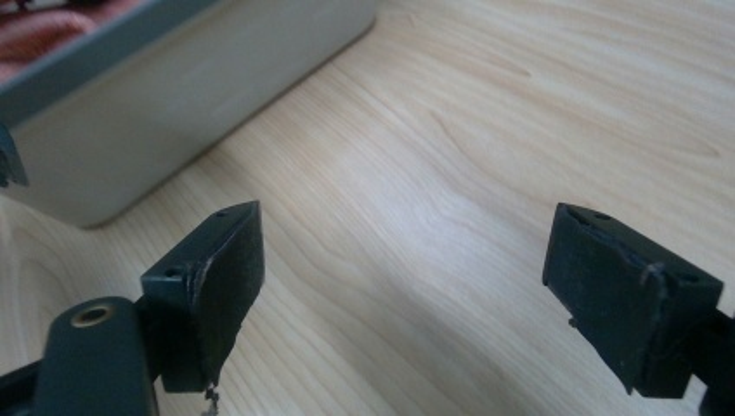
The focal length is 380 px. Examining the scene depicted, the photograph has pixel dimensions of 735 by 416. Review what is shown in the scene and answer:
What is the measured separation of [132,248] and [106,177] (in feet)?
0.132

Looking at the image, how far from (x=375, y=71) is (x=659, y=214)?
0.570ft

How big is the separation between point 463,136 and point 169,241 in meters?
0.170

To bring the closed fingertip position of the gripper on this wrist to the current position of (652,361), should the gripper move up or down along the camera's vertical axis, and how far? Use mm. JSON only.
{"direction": "down", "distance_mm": 21}

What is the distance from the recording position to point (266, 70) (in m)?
0.226

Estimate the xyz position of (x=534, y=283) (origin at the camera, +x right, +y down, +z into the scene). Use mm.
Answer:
(71, 32, 159)

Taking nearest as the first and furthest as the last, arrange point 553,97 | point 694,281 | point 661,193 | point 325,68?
1. point 694,281
2. point 661,193
3. point 553,97
4. point 325,68

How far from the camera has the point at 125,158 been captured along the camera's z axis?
0.198 meters

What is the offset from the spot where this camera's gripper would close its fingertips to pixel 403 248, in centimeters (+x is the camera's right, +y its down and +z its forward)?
(0.8, 1.3, 6.5)

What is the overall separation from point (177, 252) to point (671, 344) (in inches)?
3.55

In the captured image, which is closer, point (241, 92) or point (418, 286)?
point (418, 286)

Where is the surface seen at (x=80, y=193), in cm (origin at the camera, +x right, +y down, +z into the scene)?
(-14.9, -0.7, 19.5)

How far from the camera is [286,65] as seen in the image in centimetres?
23.4

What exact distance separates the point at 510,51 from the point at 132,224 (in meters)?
0.250

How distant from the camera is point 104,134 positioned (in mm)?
183

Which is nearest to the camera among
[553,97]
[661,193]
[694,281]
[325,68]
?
[694,281]

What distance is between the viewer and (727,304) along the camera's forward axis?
143 mm

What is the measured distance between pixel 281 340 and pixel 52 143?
137mm

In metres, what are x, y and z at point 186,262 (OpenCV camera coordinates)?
(-0.032, 0.010, 0.067)

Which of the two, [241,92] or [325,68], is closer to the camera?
[241,92]

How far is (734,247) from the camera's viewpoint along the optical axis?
153mm

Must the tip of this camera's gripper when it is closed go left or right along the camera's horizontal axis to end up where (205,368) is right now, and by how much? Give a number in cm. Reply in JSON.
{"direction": "left", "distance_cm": 3.8}

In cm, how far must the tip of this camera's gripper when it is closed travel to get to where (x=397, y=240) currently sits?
6.9

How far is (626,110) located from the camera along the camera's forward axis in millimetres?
197

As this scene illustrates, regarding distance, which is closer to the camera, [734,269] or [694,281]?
[694,281]

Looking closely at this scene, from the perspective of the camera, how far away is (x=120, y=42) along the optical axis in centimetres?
16.1

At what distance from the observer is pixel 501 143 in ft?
0.656
